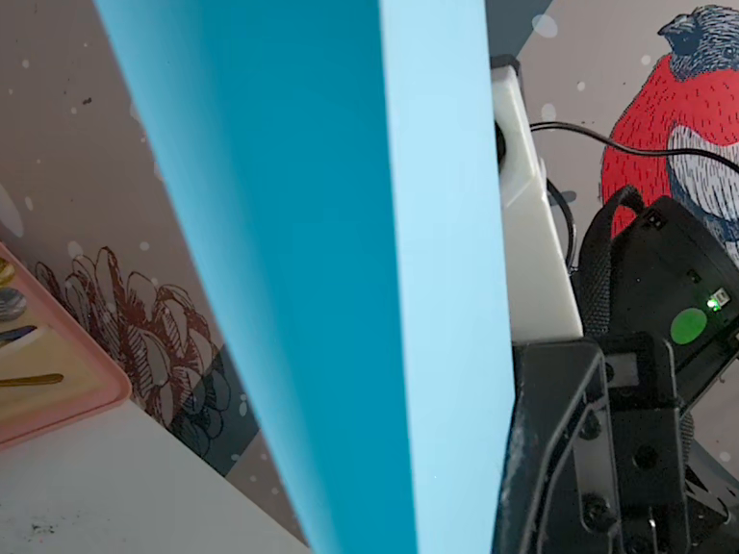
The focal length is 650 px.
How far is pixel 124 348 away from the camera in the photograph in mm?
783

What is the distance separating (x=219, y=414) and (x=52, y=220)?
0.273m

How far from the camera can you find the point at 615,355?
192mm

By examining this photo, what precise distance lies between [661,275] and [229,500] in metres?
0.560

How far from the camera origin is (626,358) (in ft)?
0.625

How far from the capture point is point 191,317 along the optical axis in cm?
75.4

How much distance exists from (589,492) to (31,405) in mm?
592

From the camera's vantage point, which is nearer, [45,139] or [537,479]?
[537,479]

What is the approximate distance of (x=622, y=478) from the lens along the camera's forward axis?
17.7 centimetres

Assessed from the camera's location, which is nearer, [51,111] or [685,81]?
[685,81]

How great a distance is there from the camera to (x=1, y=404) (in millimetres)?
611

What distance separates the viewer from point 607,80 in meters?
0.603

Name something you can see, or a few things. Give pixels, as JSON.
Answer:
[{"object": "paper", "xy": [322, 261]}]

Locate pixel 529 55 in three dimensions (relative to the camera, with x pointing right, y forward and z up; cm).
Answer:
(15.5, 61.7, 19.5)

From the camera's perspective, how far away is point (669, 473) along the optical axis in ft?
0.570

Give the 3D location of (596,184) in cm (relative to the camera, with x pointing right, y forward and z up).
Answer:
(22.4, 62.1, 8.4)

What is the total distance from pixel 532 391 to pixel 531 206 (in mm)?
45

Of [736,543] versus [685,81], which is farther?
[685,81]
